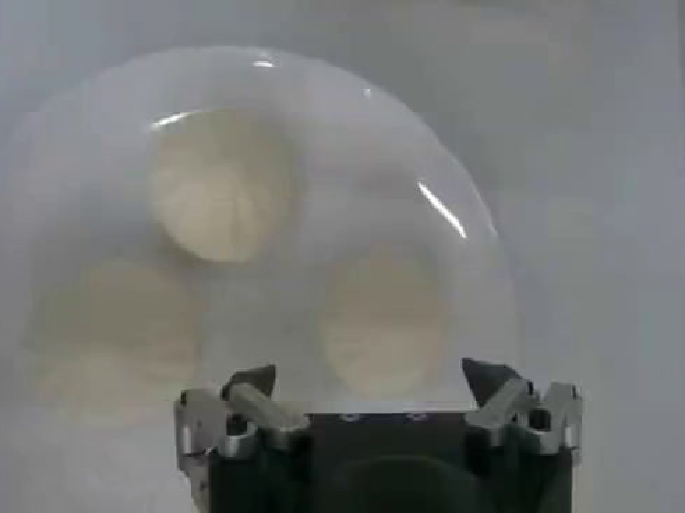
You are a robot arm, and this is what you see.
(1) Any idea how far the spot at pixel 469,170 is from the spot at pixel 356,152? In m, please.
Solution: My estimate is 0.091 m.
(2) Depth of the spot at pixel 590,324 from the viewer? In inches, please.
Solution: Around 13.2 in.
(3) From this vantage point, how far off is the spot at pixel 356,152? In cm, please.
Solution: Somewhere near 27.7 cm.
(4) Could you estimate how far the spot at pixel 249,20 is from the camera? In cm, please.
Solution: Its depth is about 28.3 cm.
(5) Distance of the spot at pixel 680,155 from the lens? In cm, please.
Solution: It's about 38.1 cm away.
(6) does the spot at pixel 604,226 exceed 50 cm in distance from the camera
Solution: no
